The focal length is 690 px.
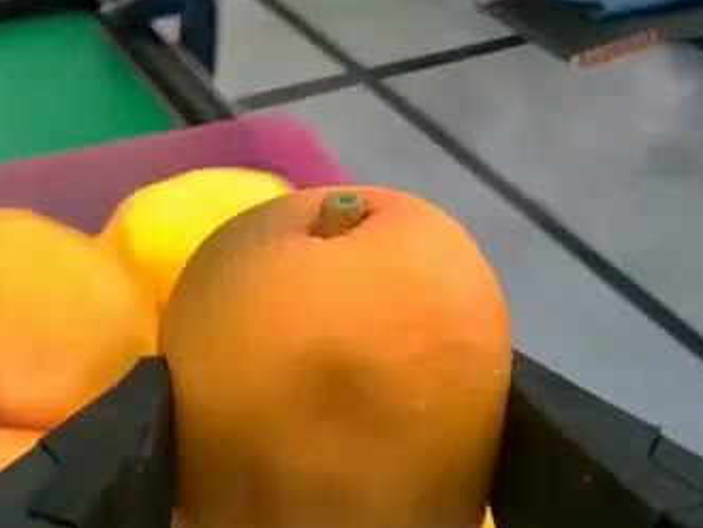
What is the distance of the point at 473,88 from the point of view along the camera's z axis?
227.7 centimetres

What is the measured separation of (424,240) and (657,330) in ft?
5.66

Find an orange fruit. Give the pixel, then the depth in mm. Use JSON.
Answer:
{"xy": [334, 405], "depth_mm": 86}

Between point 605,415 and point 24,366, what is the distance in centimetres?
16.9

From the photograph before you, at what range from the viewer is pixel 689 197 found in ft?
6.85

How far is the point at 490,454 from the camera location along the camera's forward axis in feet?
0.31

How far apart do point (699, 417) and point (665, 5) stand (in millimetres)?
2005

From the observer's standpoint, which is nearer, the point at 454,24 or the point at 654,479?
the point at 654,479

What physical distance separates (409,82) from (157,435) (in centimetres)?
224.0

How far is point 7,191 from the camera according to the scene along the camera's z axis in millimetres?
248

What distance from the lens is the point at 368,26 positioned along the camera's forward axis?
2437 mm

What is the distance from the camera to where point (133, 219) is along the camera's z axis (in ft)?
0.82

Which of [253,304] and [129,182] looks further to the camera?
[129,182]

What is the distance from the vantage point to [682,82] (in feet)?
8.52

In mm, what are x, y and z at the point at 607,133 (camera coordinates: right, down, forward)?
(756, -393, 2248)

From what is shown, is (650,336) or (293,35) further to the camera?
(293,35)

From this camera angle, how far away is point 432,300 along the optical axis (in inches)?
3.55

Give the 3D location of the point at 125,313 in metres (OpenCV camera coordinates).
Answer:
(-0.073, 0.016, 0.216)
